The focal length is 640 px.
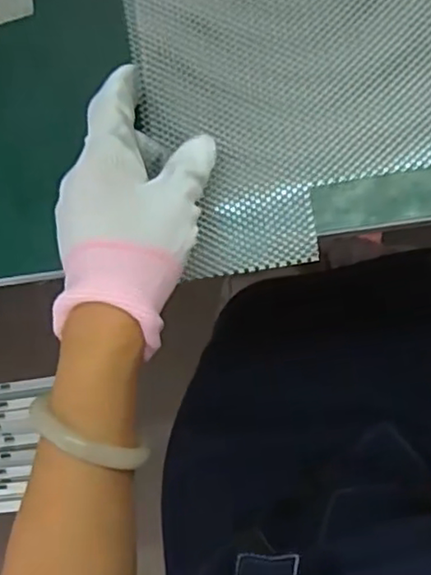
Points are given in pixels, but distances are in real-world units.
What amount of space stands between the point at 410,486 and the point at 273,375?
0.444 feet

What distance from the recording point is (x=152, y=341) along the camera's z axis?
31.1cm

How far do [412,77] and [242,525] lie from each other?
1.061ft

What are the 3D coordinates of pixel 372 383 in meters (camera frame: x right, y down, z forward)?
(0.126, 0.077, 0.509)

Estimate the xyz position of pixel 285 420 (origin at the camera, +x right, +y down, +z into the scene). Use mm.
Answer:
(55, 105, 497)

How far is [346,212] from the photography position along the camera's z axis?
360 mm

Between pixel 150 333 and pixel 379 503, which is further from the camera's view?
pixel 379 503

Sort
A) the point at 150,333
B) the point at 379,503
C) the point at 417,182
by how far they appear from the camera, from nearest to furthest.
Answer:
the point at 150,333, the point at 417,182, the point at 379,503

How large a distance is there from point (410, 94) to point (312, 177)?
0.070 meters

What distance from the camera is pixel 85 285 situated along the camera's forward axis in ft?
0.999

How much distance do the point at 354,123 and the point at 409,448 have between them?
258mm

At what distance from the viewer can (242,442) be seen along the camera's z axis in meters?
0.491

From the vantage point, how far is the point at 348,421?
19.68 inches

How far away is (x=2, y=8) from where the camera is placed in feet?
1.336

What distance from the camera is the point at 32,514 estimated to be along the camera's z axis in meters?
0.308

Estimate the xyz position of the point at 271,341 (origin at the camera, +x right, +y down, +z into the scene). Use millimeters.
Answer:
(46, 45, 519)

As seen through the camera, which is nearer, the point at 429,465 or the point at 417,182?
the point at 417,182

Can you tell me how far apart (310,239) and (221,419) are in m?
0.199

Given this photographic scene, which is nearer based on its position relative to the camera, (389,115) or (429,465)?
(389,115)

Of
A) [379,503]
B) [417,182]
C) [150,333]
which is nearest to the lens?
[150,333]

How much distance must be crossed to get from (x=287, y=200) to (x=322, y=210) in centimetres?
2.1

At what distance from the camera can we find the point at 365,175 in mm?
362

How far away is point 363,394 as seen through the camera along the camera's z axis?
1.661ft
